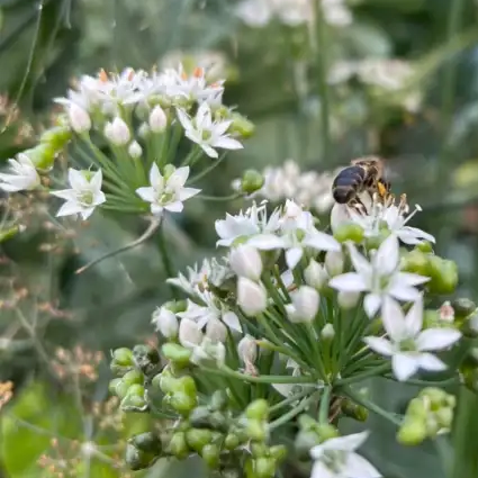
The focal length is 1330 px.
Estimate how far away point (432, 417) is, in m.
0.244
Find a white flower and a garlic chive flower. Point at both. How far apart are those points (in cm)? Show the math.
White flower: at (411, 341), depth ≈ 24.4 cm
Garlic chive flower: at (340, 465), depth ≈ 24.1 cm
Gap across the image ≈ 2.5 cm
Depth gap = 24.4 - 24.1 = 0.3 cm
Distance = sqrt(gap across the image^2 + depth gap^2) = sqrt(2.5^2 + 0.3^2) = 2.5 cm
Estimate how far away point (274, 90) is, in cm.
47.3
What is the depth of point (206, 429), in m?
0.250
